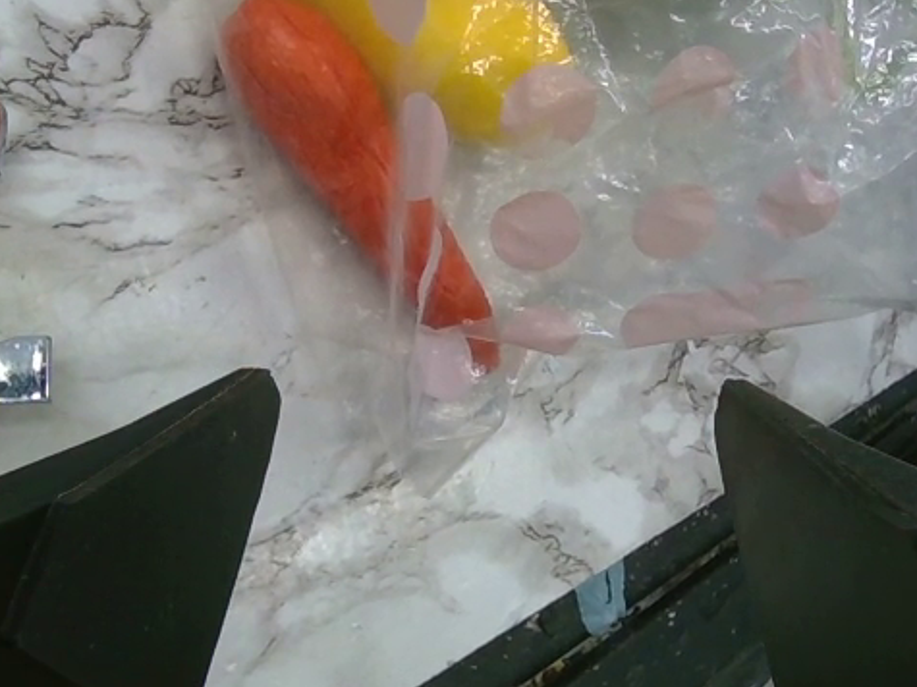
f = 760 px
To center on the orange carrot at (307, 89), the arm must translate left.
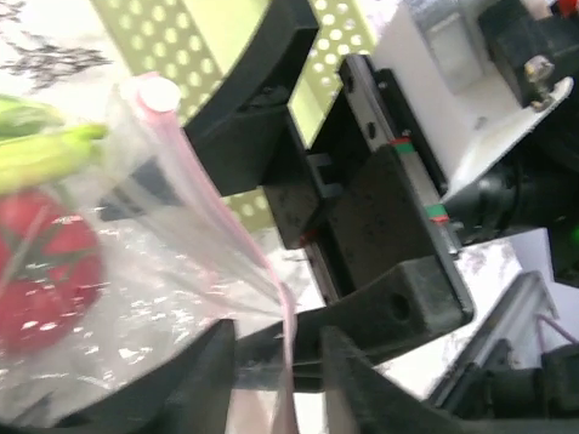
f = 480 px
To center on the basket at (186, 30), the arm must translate left.
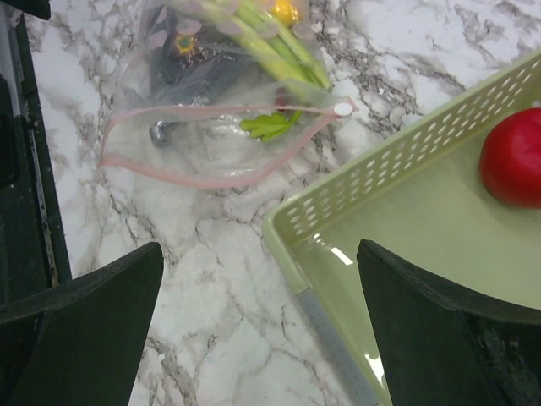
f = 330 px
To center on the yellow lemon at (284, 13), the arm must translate right.
